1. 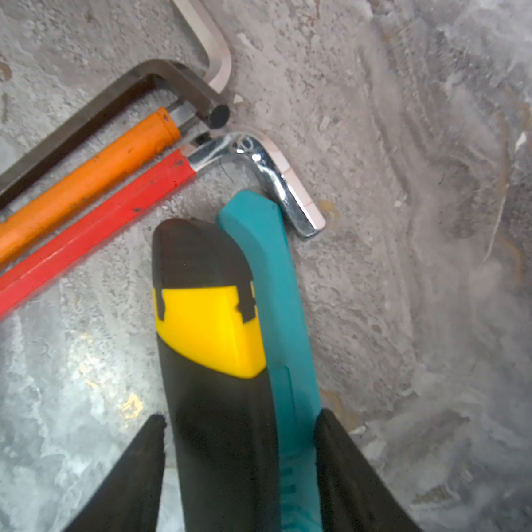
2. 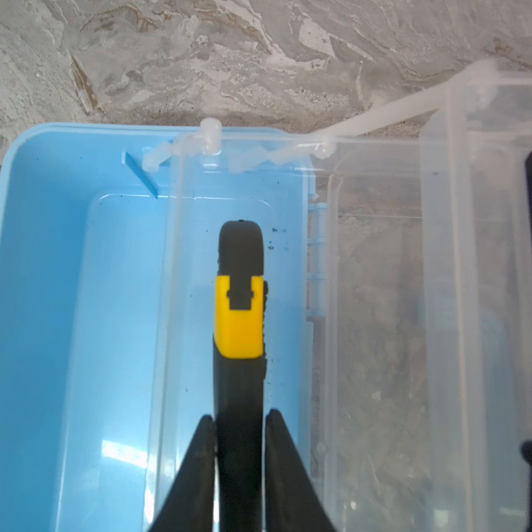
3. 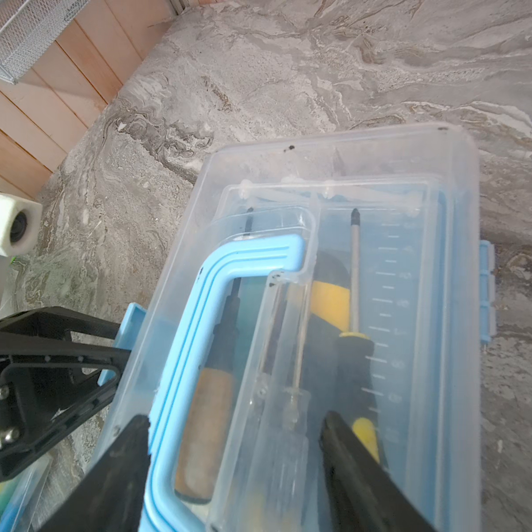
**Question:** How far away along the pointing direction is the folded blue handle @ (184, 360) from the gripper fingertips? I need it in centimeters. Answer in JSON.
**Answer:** {"answer_cm": 4.0}

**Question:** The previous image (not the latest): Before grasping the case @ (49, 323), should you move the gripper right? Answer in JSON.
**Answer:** {"answer": false}

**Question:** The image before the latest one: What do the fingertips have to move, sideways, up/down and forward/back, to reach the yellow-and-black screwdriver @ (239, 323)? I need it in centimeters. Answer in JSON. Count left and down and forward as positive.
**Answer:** {"left_cm": -0.3, "down_cm": -3.7, "forward_cm": 0.3}

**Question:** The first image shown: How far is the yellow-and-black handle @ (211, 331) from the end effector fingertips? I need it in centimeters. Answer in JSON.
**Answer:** {"answer_cm": 3.6}

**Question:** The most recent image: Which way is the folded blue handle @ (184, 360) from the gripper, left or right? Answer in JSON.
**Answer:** {"answer": "left"}

